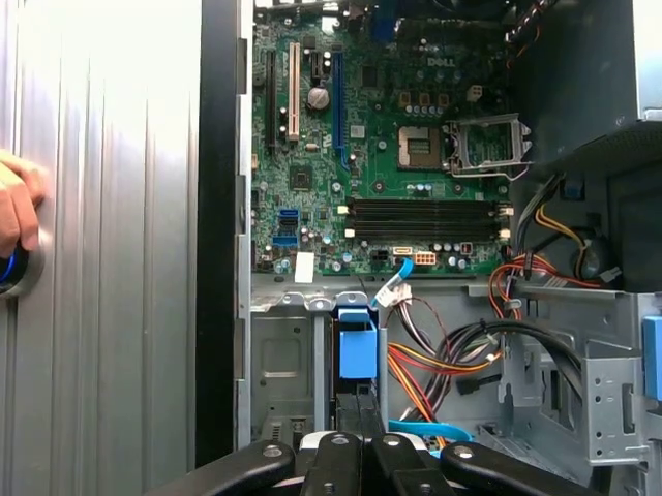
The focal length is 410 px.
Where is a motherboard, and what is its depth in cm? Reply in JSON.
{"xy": [387, 136], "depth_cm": 37.9}
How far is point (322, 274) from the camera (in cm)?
37.4
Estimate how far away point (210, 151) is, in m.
0.211
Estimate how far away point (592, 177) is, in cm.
38.9
